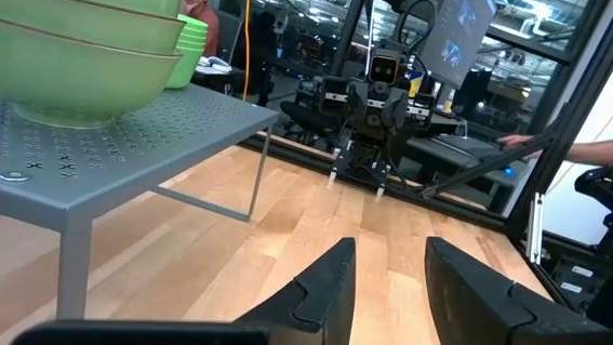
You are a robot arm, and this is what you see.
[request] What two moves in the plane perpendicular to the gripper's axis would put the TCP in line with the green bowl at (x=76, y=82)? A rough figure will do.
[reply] Left 0.15 m; up 0.05 m
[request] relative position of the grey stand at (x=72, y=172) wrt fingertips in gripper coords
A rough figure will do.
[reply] Left 0.14 m; up 0.01 m; forward 0.06 m
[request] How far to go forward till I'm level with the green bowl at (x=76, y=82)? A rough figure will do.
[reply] 0.09 m
